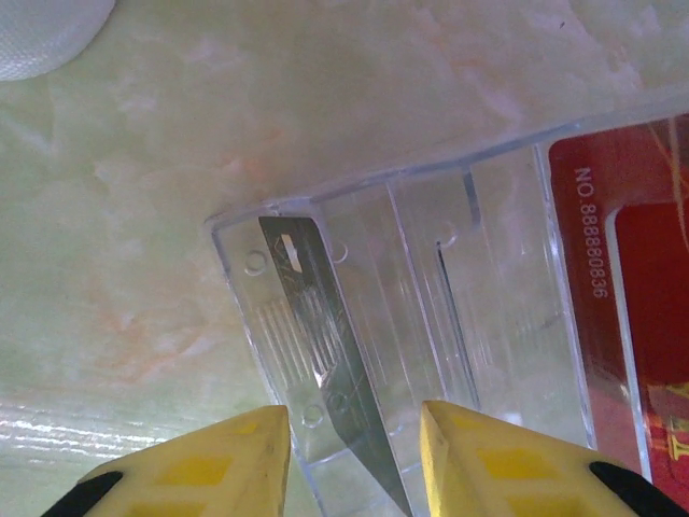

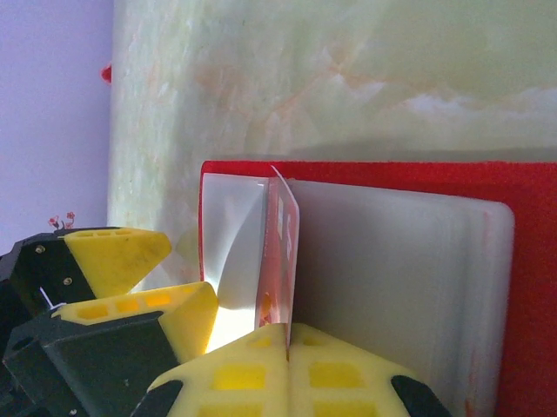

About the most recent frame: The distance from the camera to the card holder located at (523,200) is six centimetres.
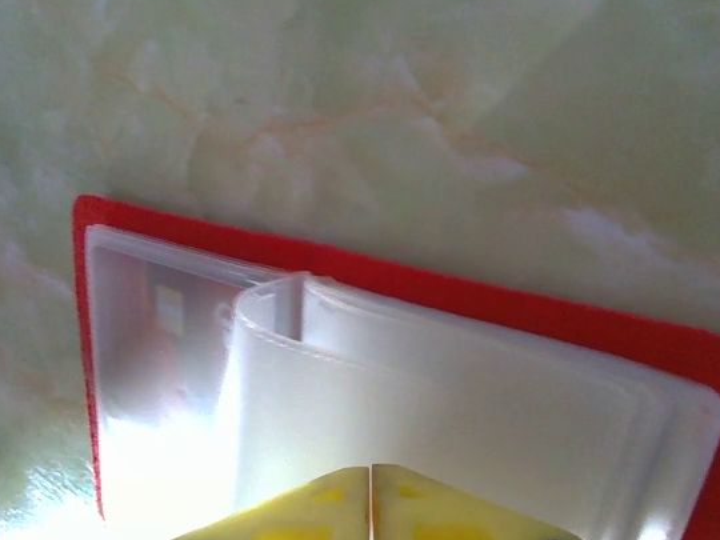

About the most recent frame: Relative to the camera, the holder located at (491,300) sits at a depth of nine centimetres.
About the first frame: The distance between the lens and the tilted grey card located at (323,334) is fifteen centimetres.
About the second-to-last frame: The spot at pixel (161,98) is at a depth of twenty-seven centimetres.
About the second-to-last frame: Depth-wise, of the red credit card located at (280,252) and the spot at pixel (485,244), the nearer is the spot at pixel (485,244).
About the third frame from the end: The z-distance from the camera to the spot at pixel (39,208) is thirteen centimetres.
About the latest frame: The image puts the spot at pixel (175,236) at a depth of twelve centimetres.
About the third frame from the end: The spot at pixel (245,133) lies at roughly fourteen centimetres from the camera.
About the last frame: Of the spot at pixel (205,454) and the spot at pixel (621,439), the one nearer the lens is the spot at pixel (621,439).
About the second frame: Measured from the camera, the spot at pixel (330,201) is ten centimetres away.
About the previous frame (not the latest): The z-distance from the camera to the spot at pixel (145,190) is thirty-one centimetres.
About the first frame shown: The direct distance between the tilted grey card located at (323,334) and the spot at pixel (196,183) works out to seven centimetres.
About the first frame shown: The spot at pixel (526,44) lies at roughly fifteen centimetres from the camera.
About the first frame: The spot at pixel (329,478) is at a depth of sixteen centimetres.
